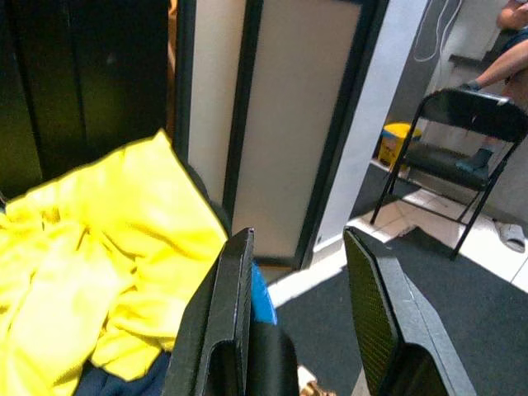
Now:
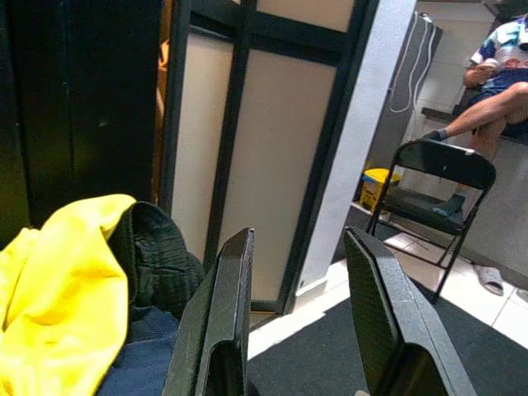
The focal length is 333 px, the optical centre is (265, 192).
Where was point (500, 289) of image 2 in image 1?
[522, 246]
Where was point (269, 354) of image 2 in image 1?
[286, 307]
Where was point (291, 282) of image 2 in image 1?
[309, 238]
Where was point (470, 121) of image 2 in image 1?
[504, 68]
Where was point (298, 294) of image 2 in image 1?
[315, 250]
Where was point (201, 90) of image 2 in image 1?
[214, 36]
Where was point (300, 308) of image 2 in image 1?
[318, 263]
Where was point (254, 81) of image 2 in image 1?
[271, 25]
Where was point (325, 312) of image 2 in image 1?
[343, 267]
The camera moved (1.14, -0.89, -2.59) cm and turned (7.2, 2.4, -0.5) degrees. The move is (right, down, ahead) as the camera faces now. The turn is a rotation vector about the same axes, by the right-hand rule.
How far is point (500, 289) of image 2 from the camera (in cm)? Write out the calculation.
Match in image 1: (522, 246)
Lens distortion: small
Without the rotation = (522, 246) rotated by (-7.2, -2.4, 0.5) degrees = (507, 290)
Parallax in x = 507 − 500 = 7 px, too small to triangulate
Estimated depth ≈ 156.4 cm
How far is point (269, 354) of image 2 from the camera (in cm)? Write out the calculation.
Match in image 1: (286, 307)
Lens distortion: small
Without the rotation = (286, 307) rotated by (-7.2, -2.4, 0.5) degrees = (272, 356)
Parallax in x = 272 − 269 = 3 px, too small to triangulate
Estimated depth ≈ 104.4 cm
